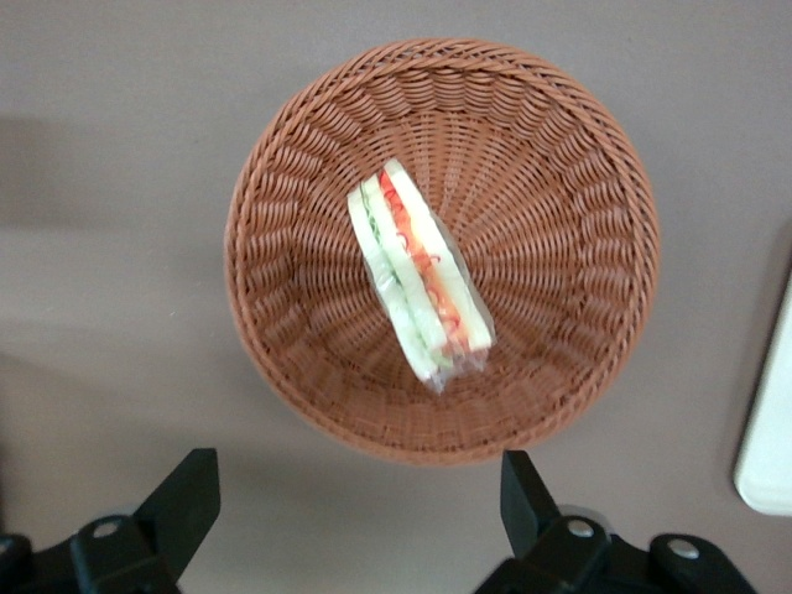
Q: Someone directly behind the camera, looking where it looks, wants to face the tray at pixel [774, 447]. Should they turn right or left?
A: Right
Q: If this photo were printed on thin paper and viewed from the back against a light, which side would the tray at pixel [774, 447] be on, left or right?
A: Left
